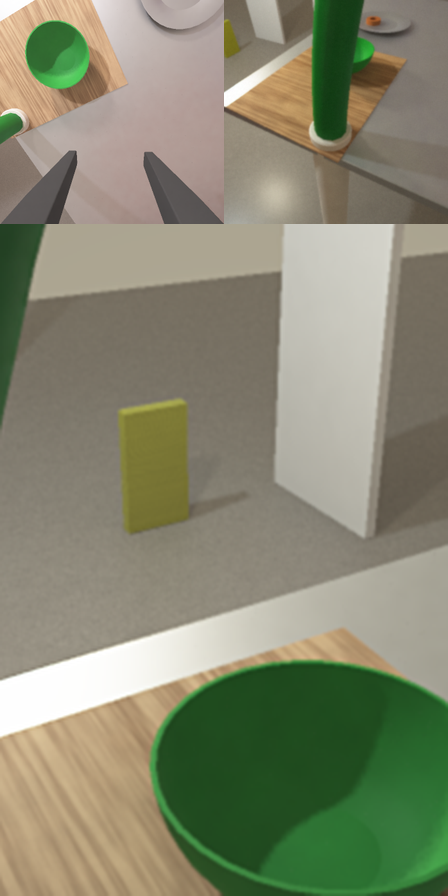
The camera depth at the bowl at (57, 55) is forty-two centimetres.
By my estimate, the spot at (58, 23) is thirty-five centimetres from the camera.
From the lens, the spot at (76, 88) is about forty-five centimetres away.
Between the spot at (97, 156) and the spot at (150, 49), the one lying at greater depth is the spot at (97, 156).
The bowl at (57, 55) and the spot at (150, 49) are twenty-eight centimetres apart.
In this image, the depth of the spot at (19, 183) is roughly one hundred forty-three centimetres.
The estimated depth of the spot at (168, 102) from the camera is forty-eight centimetres.
